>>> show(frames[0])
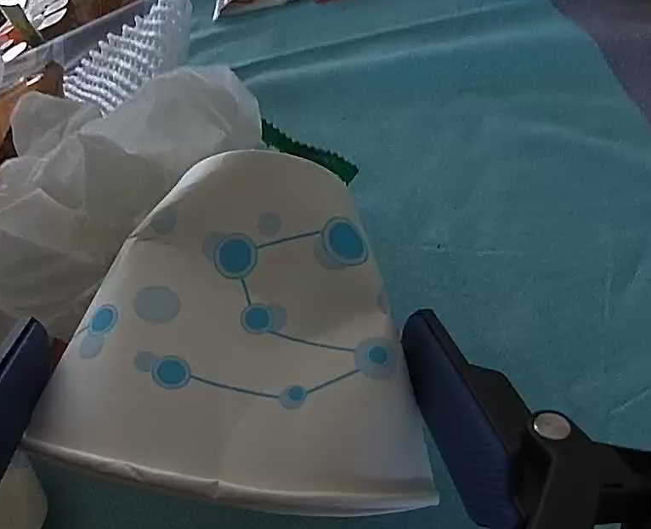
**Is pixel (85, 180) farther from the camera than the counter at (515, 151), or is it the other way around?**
That's the counter at (515, 151).

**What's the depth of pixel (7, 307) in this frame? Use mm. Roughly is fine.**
Approximately 144 millimeters.

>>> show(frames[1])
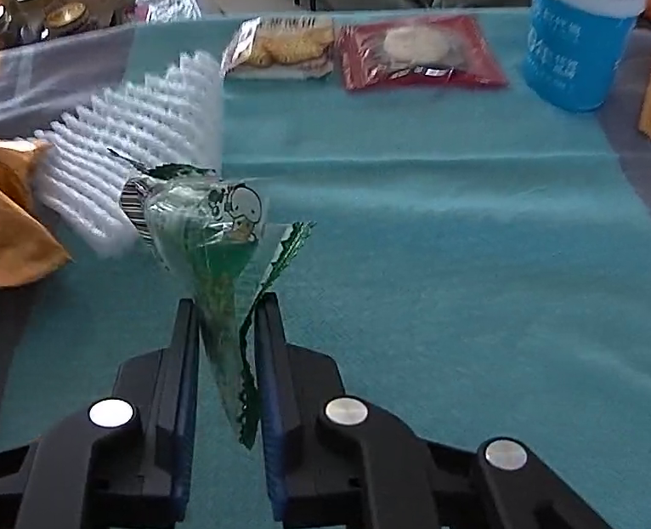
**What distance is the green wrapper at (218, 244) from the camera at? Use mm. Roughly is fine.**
I'd estimate 110 millimeters.

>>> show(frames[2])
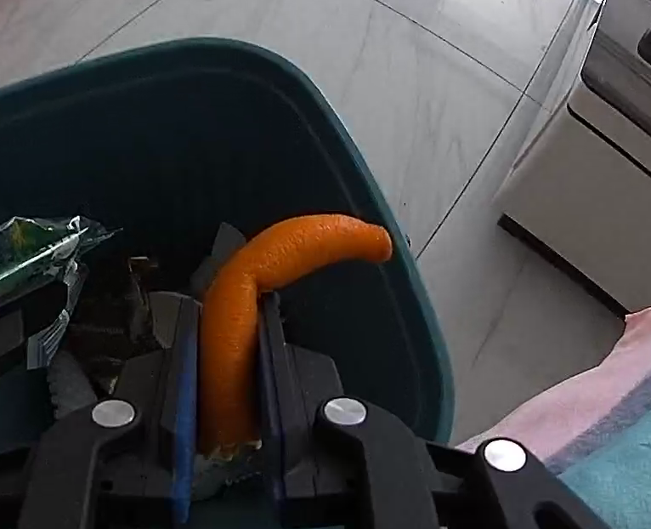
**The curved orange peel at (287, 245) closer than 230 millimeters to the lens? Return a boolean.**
True

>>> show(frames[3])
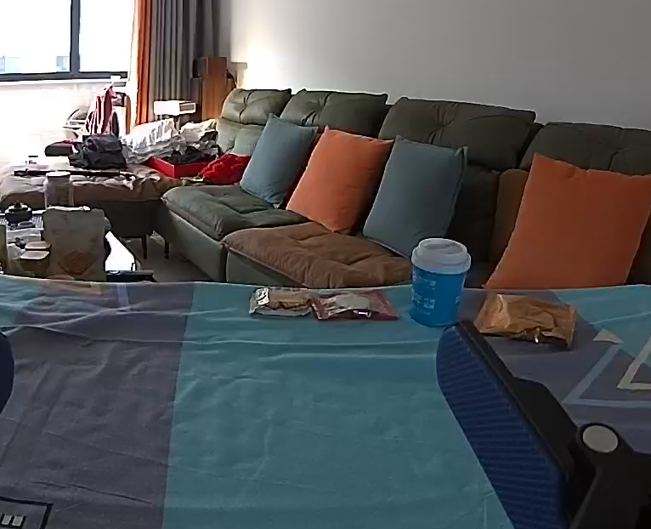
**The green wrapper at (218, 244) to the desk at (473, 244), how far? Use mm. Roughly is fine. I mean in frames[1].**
Somewhere around 116 millimeters.

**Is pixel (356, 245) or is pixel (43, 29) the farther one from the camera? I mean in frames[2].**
Pixel (43, 29) is deeper.

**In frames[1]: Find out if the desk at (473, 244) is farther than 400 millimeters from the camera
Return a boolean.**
False

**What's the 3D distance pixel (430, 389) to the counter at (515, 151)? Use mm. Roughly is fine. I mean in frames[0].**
Approximately 121 millimeters.

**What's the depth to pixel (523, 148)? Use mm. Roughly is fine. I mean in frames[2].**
I'd say 1021 millimeters.

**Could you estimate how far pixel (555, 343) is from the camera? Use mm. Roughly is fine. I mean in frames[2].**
Its depth is about 869 millimeters.

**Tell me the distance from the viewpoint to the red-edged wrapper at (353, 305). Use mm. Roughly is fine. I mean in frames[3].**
Roughly 544 millimeters.

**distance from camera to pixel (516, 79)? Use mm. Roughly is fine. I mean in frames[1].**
Looks like 256 millimeters.

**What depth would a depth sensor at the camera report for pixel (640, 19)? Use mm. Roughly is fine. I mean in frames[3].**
It's about 1379 millimeters away.

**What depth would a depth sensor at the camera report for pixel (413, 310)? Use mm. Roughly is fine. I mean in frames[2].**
Around 166 millimeters.

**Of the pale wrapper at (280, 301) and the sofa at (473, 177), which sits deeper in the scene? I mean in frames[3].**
That's the sofa.

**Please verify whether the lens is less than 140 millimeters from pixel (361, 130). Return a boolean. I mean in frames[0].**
False

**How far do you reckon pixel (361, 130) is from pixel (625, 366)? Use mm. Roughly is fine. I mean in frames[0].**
That's roughly 138 millimeters.

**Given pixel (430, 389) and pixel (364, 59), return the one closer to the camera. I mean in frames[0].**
Pixel (430, 389) sits closer.

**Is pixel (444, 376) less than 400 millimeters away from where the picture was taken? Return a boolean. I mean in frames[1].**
True

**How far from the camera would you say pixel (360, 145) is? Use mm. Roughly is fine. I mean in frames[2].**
The camera is 968 millimeters from pixel (360, 145).

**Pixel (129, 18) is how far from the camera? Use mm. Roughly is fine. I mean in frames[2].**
Maybe 1008 millimeters.

